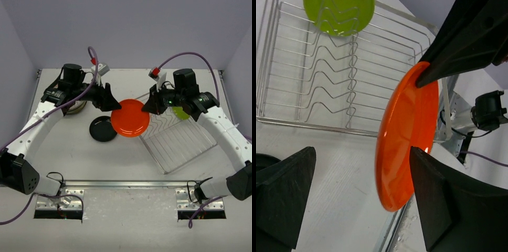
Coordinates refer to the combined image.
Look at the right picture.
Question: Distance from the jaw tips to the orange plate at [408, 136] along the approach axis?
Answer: 5.8 centimeters

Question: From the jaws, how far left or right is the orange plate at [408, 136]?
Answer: 5.0 centimeters to the right

